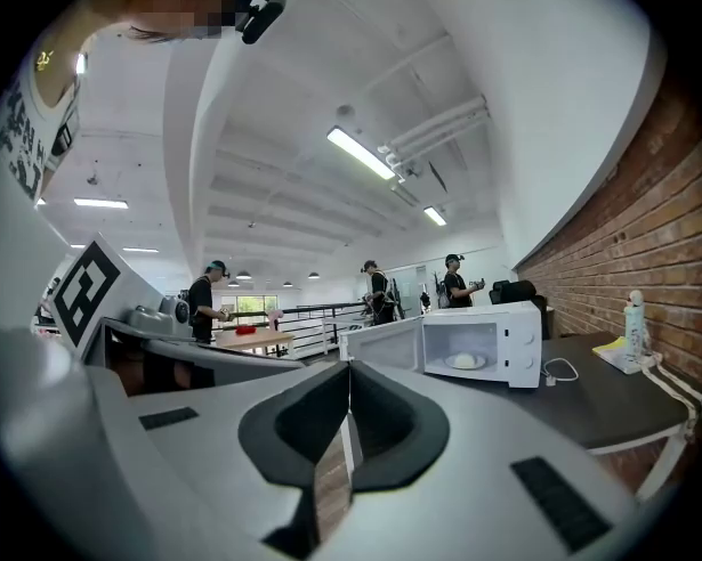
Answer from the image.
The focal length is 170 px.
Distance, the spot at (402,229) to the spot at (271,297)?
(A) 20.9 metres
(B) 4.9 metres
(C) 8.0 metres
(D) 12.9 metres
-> B
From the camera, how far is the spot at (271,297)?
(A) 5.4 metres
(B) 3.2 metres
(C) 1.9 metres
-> A
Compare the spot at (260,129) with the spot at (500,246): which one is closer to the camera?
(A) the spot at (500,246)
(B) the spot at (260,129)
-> B
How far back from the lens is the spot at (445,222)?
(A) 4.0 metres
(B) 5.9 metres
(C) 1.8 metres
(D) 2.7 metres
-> A
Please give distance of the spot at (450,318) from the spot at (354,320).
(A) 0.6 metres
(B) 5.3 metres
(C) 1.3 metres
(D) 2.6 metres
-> D
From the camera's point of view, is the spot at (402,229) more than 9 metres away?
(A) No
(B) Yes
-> A
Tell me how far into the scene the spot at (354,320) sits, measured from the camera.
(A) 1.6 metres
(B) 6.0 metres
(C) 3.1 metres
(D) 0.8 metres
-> C
